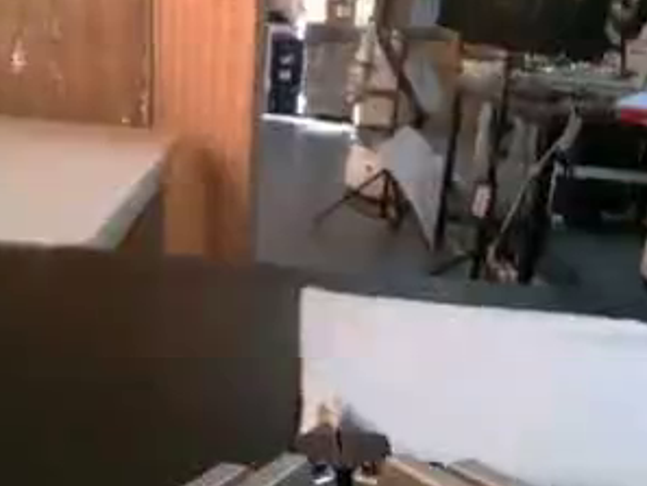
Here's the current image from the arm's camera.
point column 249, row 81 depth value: 102.8 centimetres
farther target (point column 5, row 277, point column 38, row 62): point column 38, row 62
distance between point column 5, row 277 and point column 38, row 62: 87.1 centimetres
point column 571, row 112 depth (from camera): 234.1 centimetres
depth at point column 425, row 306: 56.3 centimetres
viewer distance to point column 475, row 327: 53.2 centimetres
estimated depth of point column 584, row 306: 58.7 centimetres
